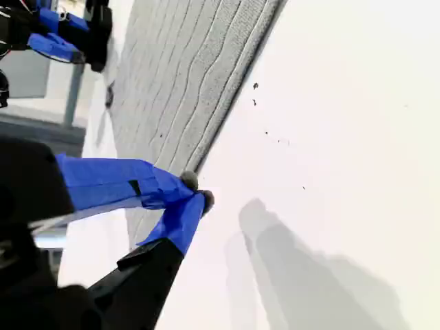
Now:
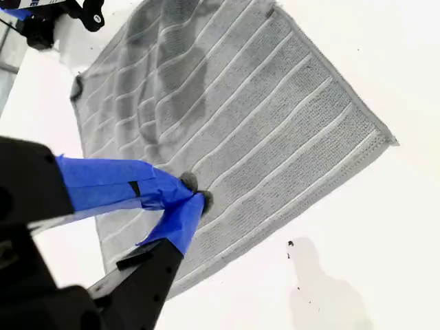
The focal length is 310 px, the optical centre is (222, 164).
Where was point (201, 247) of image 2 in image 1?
[185, 153]
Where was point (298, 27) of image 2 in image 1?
out of view
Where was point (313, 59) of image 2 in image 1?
out of view
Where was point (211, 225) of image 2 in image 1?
[191, 123]
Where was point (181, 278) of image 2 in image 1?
hidden
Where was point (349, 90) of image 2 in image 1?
out of view
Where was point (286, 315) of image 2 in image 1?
[265, 174]
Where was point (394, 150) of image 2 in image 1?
out of view
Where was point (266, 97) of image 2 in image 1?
out of view
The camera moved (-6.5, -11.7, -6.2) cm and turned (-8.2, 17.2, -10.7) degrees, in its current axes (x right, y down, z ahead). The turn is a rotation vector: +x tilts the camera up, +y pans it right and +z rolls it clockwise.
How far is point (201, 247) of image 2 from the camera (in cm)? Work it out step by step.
Same point in image 1: (185, 153)
Lens distortion: small
Corrected for the turn = (185, 153) rotated by (8.2, -17.2, 10.7) degrees = (90, 88)
Shift in y = 88 − 247 = -159 px
Pixels from centre = 88 − 164 = -76 px
Depth = (focal length × move down − pixels from centre × move ahead) / shift = (310 × (-11.7) − (-76) × (-6.2)) / (-159) = (-3627 − 471.2) / (-159) = -4098.2 / (-159) = 25.8 cm
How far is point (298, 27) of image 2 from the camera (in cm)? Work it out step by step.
Same point in image 1: out of view, so can't triangulate
Depth ≈ 22.8 cm
